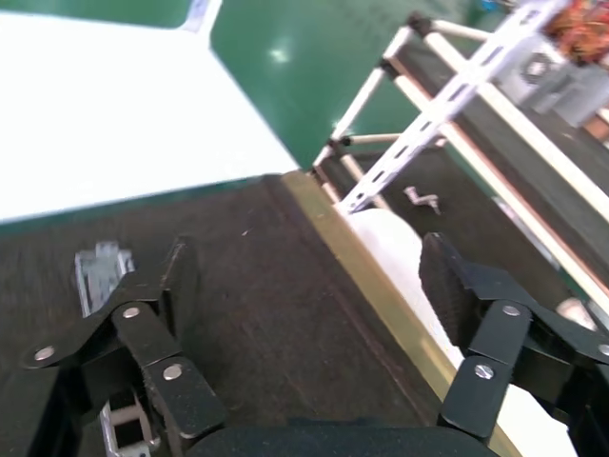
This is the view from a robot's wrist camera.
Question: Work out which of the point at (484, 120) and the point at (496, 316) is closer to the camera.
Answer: the point at (496, 316)

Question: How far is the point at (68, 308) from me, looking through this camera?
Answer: 236 mm

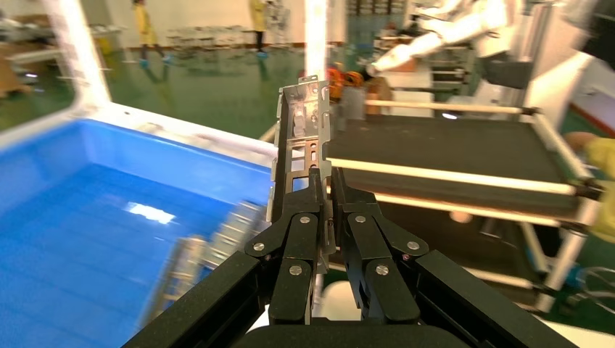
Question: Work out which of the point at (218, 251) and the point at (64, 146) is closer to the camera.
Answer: the point at (218, 251)

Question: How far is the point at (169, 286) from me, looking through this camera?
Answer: 306 mm

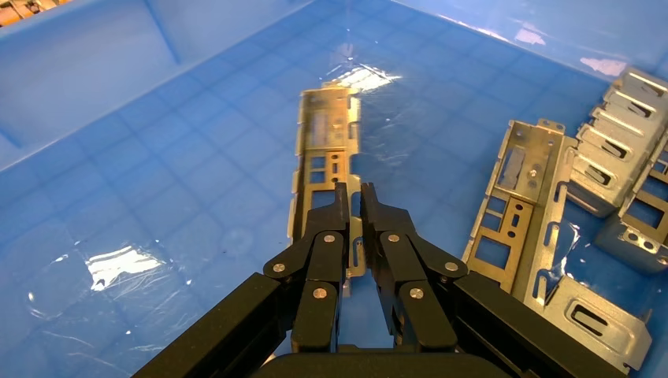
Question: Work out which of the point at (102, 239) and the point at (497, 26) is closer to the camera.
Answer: the point at (102, 239)

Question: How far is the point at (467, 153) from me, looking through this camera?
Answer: 206 mm

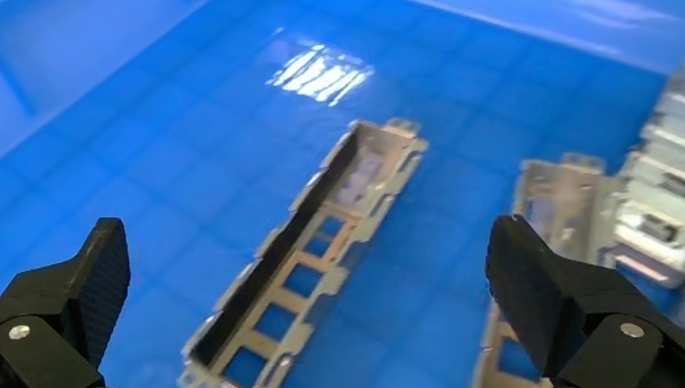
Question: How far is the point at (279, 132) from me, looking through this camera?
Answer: 275 mm

